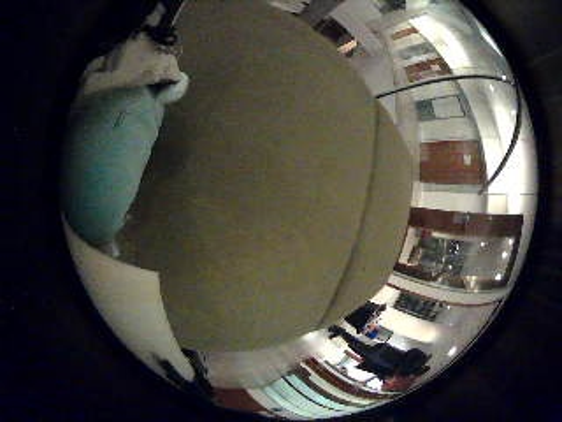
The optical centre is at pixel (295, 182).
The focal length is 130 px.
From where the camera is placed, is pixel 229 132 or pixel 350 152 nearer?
pixel 229 132

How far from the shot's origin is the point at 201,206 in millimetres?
112

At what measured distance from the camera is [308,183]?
184 millimetres

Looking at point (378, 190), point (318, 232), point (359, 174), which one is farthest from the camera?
point (378, 190)

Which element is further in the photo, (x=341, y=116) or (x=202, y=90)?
(x=341, y=116)

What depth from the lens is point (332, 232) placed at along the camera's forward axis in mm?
216

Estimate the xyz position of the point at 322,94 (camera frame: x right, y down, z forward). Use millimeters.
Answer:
(41, -144, 198)

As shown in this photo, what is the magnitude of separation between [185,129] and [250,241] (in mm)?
139

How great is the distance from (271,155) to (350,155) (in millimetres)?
156

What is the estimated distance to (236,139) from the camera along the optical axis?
13.0cm

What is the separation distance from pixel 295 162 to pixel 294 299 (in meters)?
0.227

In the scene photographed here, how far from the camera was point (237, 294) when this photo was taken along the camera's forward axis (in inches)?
5.03

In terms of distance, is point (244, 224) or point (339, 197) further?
point (339, 197)

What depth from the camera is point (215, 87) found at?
11.2 cm

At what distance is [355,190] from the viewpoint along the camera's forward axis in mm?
250

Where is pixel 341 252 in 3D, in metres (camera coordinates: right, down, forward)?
(0.086, 0.142, 0.234)

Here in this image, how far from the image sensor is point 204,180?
0.113 m

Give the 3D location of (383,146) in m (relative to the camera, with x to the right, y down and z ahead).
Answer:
(0.243, -0.094, 0.331)

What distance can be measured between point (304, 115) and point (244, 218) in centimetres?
15.7

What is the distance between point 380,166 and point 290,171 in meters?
0.271

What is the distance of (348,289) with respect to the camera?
26.9cm

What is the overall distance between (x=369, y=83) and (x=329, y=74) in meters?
3.588

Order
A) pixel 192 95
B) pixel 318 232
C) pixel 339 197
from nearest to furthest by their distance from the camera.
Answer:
pixel 192 95
pixel 318 232
pixel 339 197
